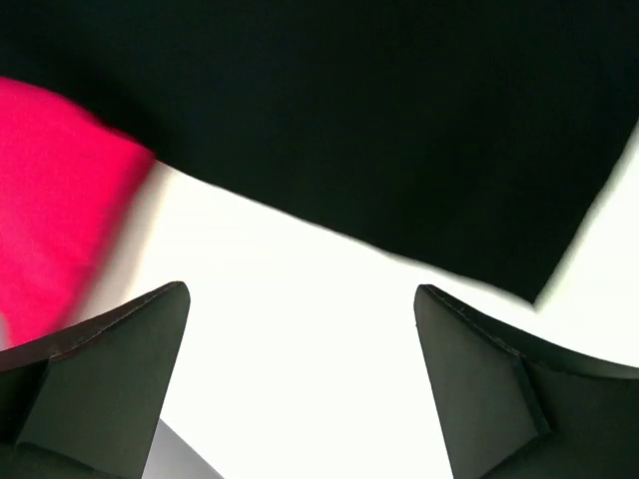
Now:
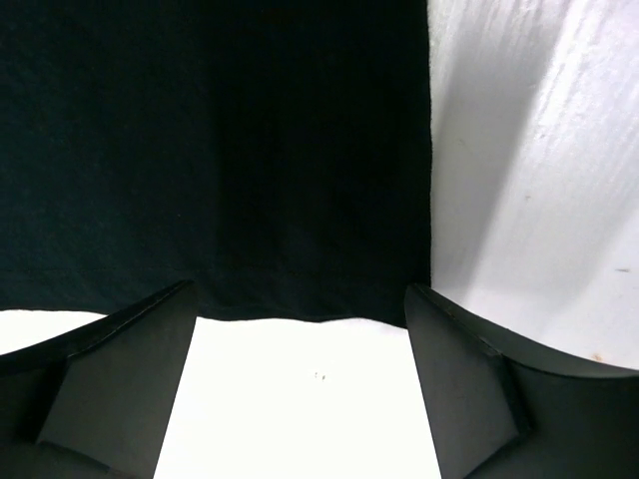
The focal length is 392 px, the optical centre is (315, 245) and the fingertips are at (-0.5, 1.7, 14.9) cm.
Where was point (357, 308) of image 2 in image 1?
[496, 277]
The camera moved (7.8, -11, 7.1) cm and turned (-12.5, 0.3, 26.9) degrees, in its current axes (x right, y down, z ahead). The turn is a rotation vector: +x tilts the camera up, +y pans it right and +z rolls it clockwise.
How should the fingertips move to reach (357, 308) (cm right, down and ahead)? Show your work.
Same point in image 1: (496, 277)
Lens distortion: small
With the camera's turn undone = (496, 277) rotated by (12.5, -0.3, -26.9) degrees = (474, 106)
Disparity in y = 106 - 308 = -202 px
Pixels from centre = 106 - 245 = -139 px
Depth = (focal length * move down - pixels from centre * move ahead) / disparity = (392 * (-11) - (-139) * 7.1) / (-202) = (-4312 - (-986.9)) / (-202) = -3325.1 / (-202) = 16.5 cm
Right of the camera = (x - centre x) * depth / focal length = (357 - 315) * 16.5 / 392 = 1.8 cm
Down from the camera = (y - centre y) * depth / focal length = (308 - 245) * 16.5 / 392 = 2.7 cm
From the fingertips = (right, down, depth) - fingertips = (1.8, 2.7, 16.5) - (-0.5, 1.7, 14.9) = (2.3, 1.0, 1.6) cm
If I closed now, would that point be between the fingertips? maybe
